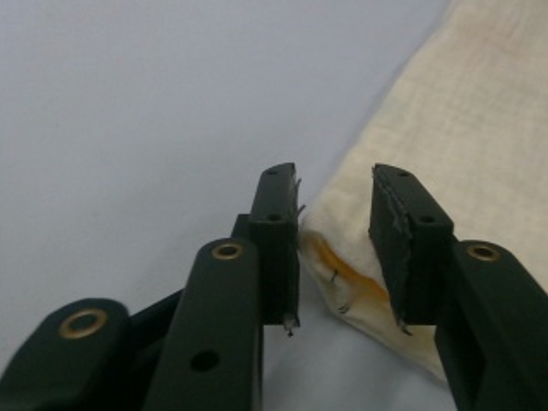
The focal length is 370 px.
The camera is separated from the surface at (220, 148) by 15 cm.
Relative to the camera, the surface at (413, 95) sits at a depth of 15 cm.
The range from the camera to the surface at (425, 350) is 10 cm.
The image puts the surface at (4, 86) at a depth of 17 cm.
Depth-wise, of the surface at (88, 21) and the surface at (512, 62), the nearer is the surface at (512, 62).
